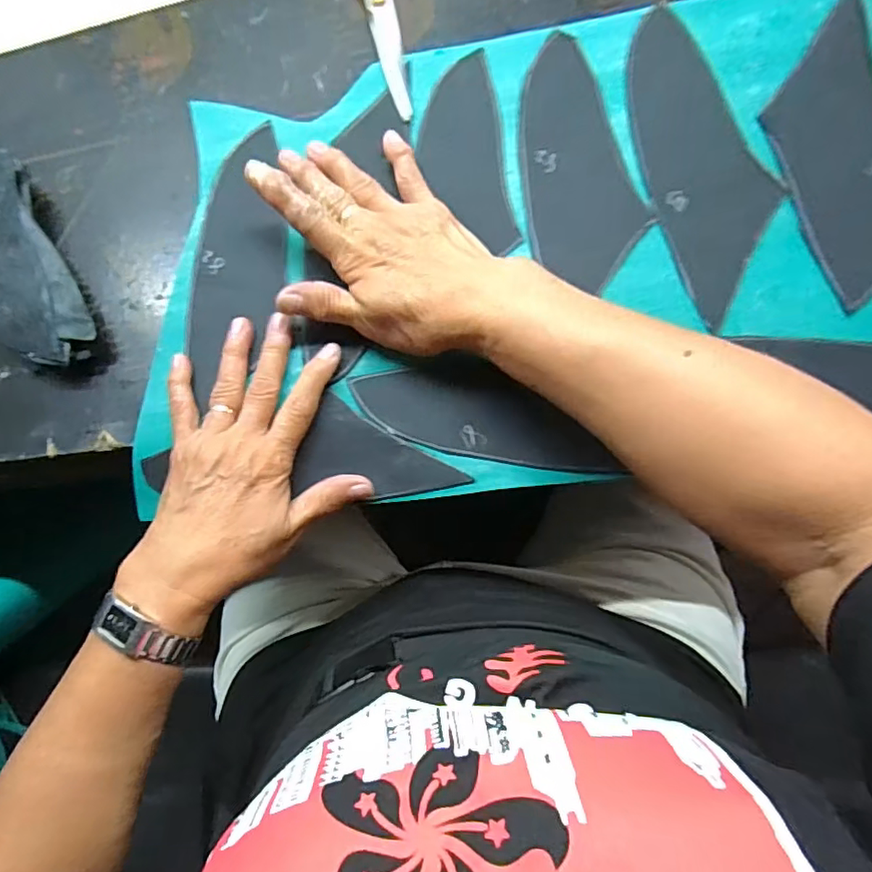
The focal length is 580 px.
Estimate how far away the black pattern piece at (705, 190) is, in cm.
35.6
